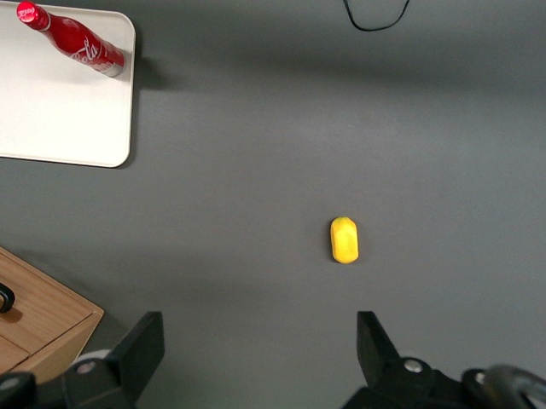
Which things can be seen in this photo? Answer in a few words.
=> Bottle, tray, yellow object, wooden box, black cable, gripper
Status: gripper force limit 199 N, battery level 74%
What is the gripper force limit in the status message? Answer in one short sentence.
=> The gripper force limit is 199 N.
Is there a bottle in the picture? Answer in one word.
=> Yes
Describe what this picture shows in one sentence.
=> A grey surface is seen from above with a red bottle on a pale tray, a small yellow object, part of a wooden box with a black handle, and black gripper fingers at the bottom edge.
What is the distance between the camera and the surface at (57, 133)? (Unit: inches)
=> Around 23.2 inches.
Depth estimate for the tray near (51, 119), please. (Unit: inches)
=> 23.2 inches or so.
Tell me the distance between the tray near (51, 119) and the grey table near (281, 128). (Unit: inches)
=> About 16.4 inches apart.
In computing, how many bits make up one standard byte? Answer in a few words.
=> Eight bits
